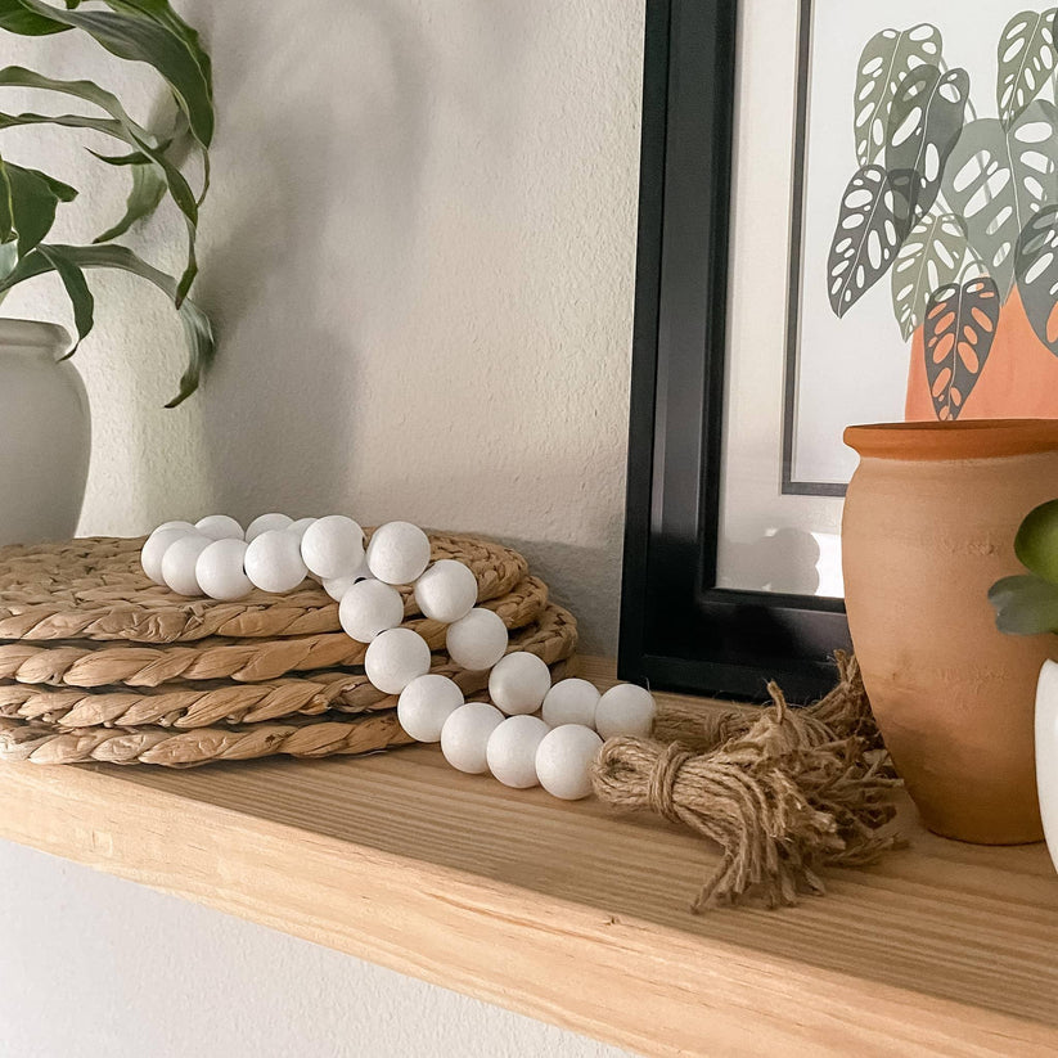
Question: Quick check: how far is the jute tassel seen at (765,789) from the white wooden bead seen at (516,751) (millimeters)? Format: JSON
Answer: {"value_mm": 105}

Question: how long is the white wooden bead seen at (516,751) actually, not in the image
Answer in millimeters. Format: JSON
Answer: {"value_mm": 24}

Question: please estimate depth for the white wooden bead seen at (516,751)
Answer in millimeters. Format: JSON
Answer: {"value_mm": 556}

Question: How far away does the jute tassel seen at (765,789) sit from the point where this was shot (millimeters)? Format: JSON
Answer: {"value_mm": 482}

